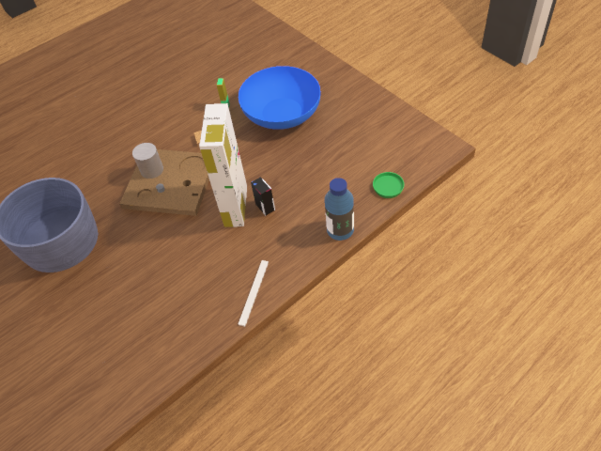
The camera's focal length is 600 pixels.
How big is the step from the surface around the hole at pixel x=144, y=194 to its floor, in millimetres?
5 millimetres.
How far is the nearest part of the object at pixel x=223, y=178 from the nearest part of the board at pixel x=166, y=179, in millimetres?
44 millimetres.
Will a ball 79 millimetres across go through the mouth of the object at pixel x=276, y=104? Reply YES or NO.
YES.
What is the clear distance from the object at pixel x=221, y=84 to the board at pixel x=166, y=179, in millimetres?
140 millimetres.
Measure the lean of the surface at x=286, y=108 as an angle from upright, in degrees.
90°.
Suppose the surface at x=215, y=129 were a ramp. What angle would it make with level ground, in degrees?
0°.
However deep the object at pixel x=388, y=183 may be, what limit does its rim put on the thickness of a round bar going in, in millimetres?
59 millimetres.
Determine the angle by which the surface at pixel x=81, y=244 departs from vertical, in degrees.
5°.
